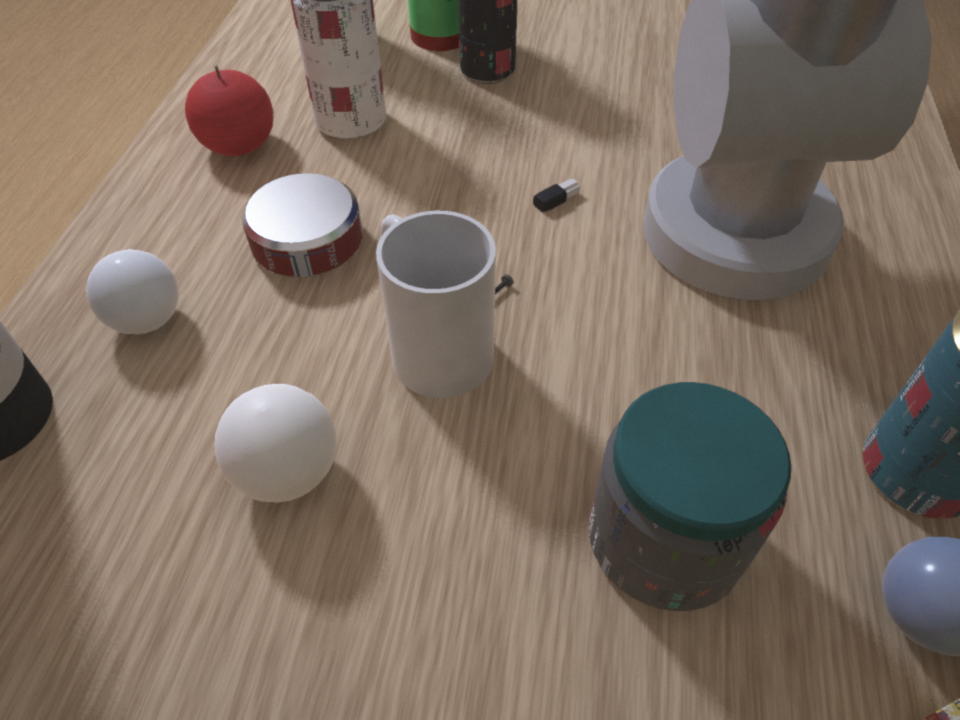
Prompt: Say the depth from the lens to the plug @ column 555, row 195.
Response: ~0.599 m

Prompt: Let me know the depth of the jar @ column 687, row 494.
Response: ~0.340 m

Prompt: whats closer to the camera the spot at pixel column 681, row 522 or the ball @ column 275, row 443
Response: the spot at pixel column 681, row 522

